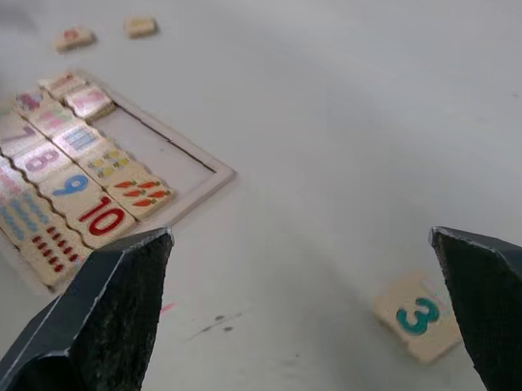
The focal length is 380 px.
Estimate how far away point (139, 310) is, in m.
0.077
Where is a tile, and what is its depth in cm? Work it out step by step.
Pixel: (46, 159)
Edge pixels: (24, 172), (60, 151)
Apparent span = √((60 − 24)² + (172 − 151)²) = 42 px
True span ≈ 2.6 cm
Distance = focal length × true span / apparent span = 380 × 2.6 / 42 = 23.5 cm
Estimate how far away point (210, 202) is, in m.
0.228
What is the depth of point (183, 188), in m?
0.236
